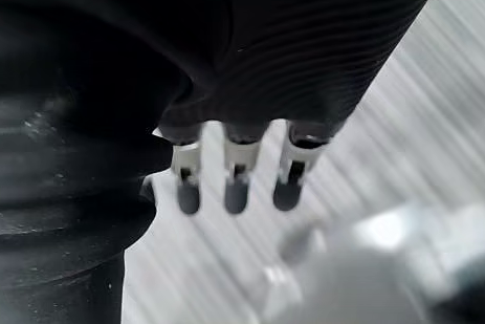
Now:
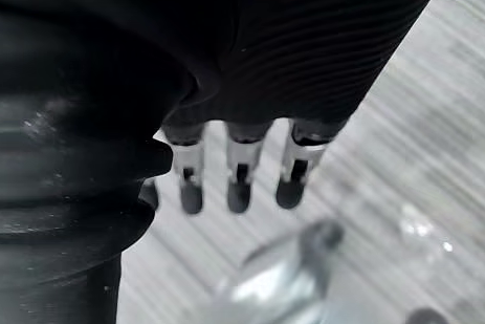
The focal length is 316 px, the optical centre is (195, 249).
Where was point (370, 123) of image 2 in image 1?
[417, 93]
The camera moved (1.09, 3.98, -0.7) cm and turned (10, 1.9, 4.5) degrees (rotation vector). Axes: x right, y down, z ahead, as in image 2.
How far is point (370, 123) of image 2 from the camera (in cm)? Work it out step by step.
Match in image 1: (417, 93)
Lens distortion: small
With the camera's turn undone = (417, 93) rotated by (-10, -1.9, -4.5) degrees = (378, 145)
Disparity in y = 145 - 123 = 22 px
Pixels from centre = 145 - 249 = -104 px
Depth = (focal length × move down - pixels from centre × move ahead) / disparity = (316 × 3.98 - (-104) × (-0.7)) / 22 = (1257.68 - 72.8) / 22 = 1184.88 / 22 = 53.9 cm
